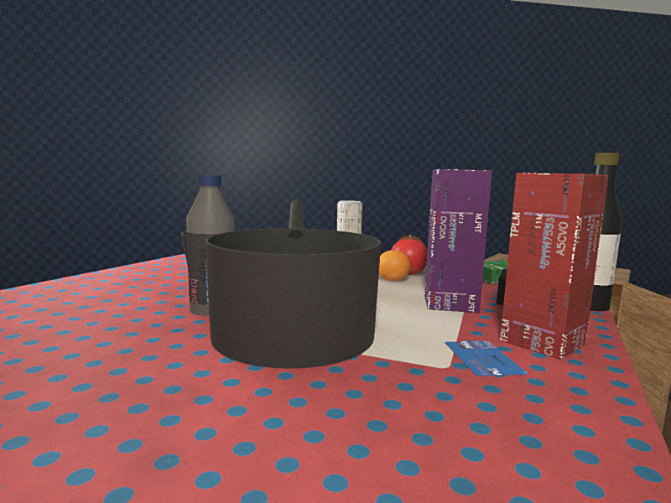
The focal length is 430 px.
14 in — is the surface at (374, 339) closer than that to the camera? Return JSON. -> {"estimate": false}
How much distance lies between the surface at (222, 500) and the box @ (457, 239), point to point in inches? Return JSON. -> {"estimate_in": 17.8}
Which of the box @ (457, 239) or the pot @ (292, 294) is the shorter distance from the camera? Return JSON. -> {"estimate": "pot"}
The card @ (484, 359): how much farther than the surface at (222, 500) in inches? Return JSON. -> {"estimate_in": 8.1}
Would the surface at (517, 267) be farther from the viewpoint than the surface at (615, 162)? Return JSON. -> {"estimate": false}
what is distance of the surface at (215, 306) to the camera
In inches, please. Return JSON. -> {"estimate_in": 17.9}
